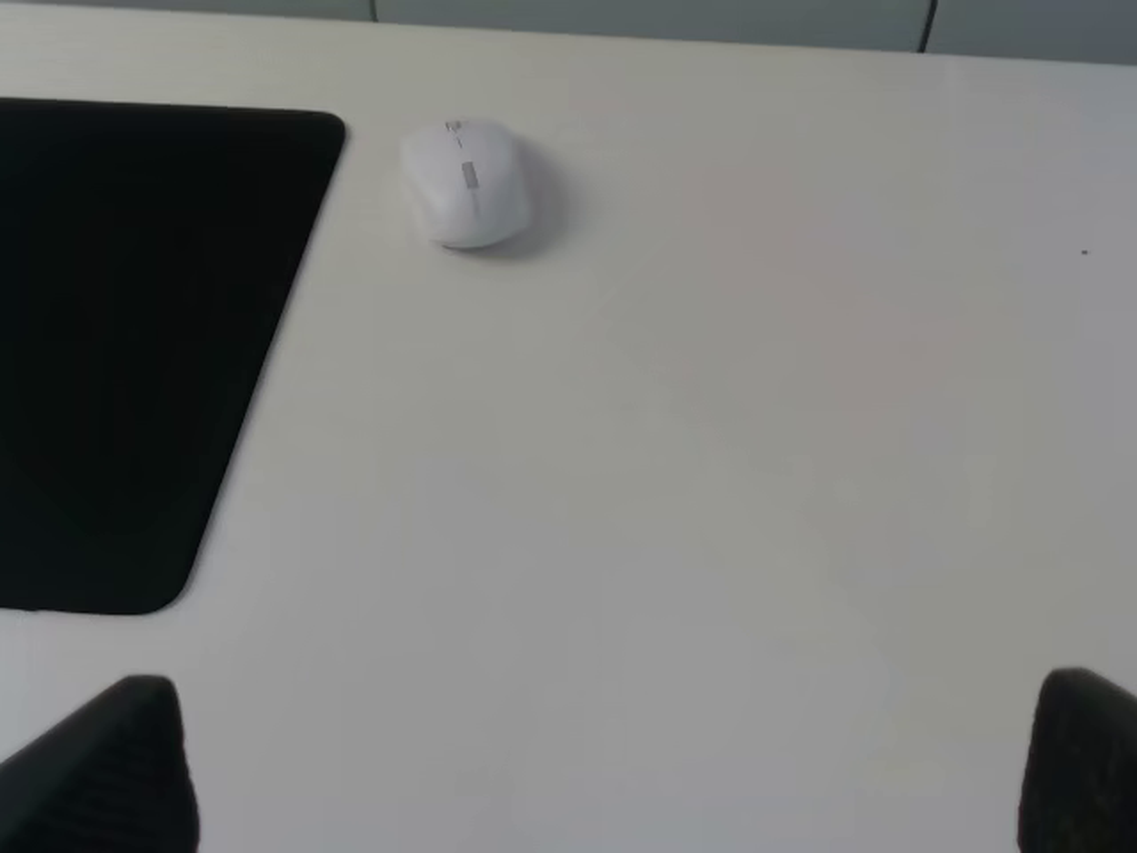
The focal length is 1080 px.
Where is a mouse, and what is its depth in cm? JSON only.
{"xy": [464, 178], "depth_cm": 52.7}
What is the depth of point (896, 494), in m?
0.454
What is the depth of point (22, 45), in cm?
64.3
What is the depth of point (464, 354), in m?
0.498
